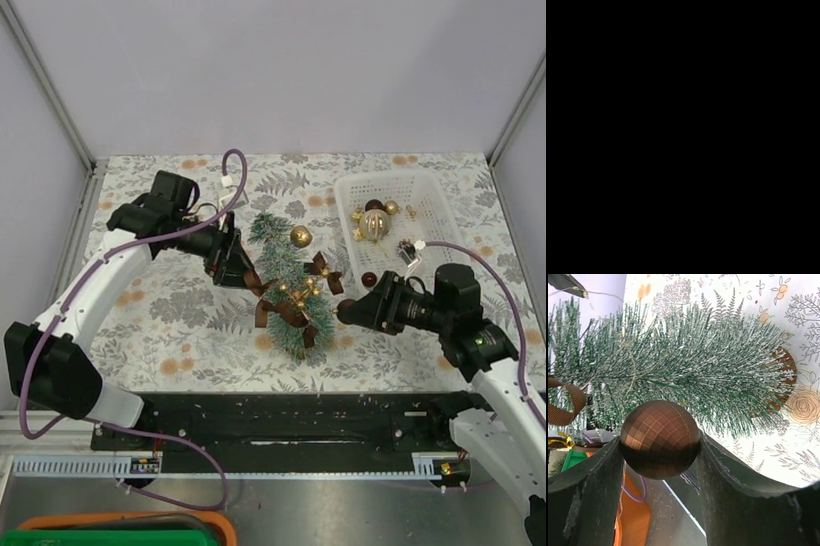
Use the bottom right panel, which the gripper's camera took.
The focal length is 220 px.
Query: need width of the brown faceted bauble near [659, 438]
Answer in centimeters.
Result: I'd put it at 4.6 centimeters.
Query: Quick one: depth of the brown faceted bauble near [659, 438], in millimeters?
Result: The depth is 120 millimeters.
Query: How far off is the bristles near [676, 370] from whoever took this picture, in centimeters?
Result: The camera is 19.3 centimeters from the bristles near [676, 370].
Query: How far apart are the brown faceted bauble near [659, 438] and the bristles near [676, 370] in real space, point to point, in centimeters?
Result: Looks like 9.0 centimeters.
